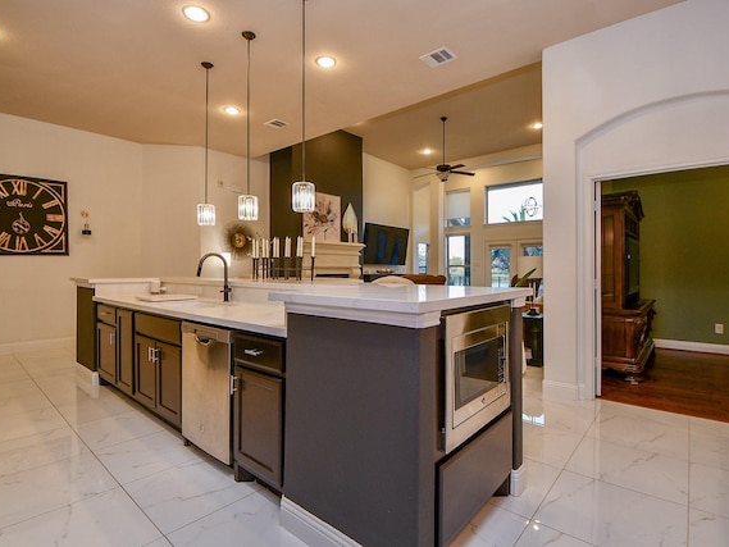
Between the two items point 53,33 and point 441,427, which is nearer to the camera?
point 441,427

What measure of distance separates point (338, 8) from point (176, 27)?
4.48 feet

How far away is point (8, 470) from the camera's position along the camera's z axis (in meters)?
2.13

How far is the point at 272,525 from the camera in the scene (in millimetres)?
1716

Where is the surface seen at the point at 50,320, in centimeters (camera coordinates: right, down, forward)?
(-441, 67, 529)

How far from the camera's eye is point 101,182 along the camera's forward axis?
5711mm

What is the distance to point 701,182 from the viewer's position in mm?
5319

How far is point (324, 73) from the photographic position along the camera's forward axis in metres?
3.90

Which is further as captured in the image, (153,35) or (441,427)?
(153,35)

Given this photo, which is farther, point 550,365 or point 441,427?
point 550,365

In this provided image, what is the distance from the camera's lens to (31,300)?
5126 millimetres

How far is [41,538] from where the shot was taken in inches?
63.2

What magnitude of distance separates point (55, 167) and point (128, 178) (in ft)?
3.07

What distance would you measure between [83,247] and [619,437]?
22.0ft

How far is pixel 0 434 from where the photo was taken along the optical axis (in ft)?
8.42

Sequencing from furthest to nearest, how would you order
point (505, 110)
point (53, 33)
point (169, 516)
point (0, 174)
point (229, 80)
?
point (505, 110)
point (0, 174)
point (229, 80)
point (53, 33)
point (169, 516)

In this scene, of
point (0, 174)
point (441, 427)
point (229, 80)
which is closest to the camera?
point (441, 427)

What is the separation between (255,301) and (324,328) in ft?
5.02

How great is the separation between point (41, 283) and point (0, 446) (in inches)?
143

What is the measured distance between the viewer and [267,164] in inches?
280

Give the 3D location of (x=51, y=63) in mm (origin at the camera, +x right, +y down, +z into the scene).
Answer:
(-3026, -2031, 3645)

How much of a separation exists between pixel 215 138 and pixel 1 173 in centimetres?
271

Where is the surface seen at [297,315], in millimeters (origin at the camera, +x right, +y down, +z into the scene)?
(-285, 181, 1626)
